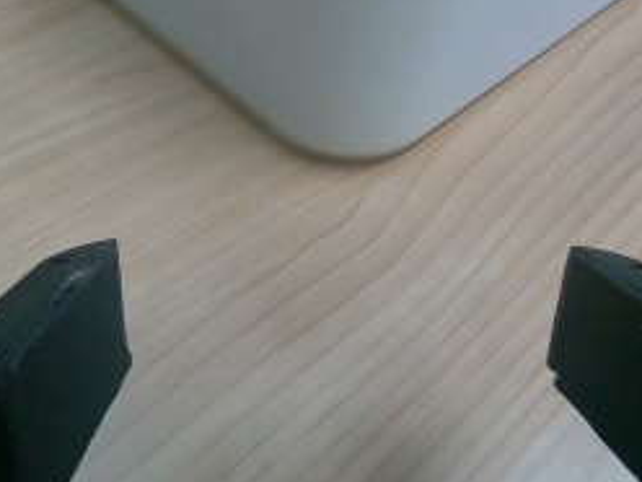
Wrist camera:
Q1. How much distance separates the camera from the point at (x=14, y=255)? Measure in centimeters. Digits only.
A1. 14.7

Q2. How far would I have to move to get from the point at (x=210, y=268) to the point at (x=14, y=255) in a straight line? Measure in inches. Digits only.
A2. 2.1

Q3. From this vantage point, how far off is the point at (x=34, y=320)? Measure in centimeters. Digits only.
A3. 6.9

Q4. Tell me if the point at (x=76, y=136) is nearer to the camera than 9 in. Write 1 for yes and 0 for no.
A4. 1

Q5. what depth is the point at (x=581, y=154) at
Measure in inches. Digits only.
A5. 7.2

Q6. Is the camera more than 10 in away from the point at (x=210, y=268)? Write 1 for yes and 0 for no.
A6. 0

